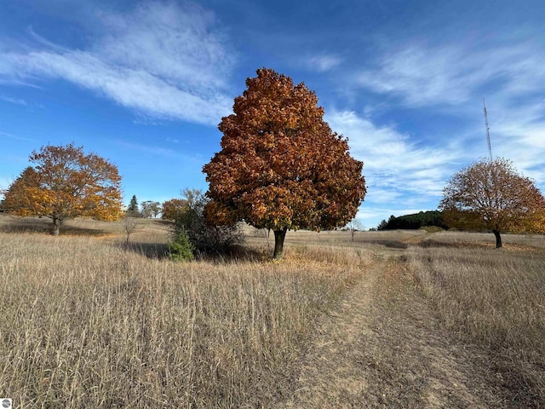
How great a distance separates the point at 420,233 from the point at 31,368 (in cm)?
6179

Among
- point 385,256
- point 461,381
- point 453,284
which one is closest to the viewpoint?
point 461,381

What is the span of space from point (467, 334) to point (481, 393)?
2292 mm

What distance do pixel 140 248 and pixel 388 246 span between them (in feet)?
89.0

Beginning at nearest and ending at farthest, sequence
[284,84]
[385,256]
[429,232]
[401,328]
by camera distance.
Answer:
1. [401,328]
2. [284,84]
3. [385,256]
4. [429,232]

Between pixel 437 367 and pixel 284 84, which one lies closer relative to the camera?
pixel 437 367

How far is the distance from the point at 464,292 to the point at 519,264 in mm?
7638

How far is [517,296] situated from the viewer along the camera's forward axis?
755 centimetres

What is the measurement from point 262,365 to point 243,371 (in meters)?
0.43

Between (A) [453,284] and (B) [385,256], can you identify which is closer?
(A) [453,284]

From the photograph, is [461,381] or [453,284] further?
[453,284]

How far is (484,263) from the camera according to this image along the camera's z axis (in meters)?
14.3

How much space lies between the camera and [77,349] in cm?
410

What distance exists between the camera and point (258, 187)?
40.8 ft

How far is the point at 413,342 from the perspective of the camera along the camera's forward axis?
536 cm

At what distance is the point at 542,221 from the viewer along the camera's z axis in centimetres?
2503

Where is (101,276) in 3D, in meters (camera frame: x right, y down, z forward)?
(-5.64, 2.38, 9.08)

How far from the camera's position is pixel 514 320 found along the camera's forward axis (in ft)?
19.4

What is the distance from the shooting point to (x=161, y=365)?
12.2ft

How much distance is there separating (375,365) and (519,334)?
3166mm

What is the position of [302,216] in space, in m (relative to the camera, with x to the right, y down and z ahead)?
(1.39, 0.53, 12.62)

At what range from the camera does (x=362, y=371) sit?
421 centimetres

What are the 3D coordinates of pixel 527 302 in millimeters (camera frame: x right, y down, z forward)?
(6585, 2518, 7102)
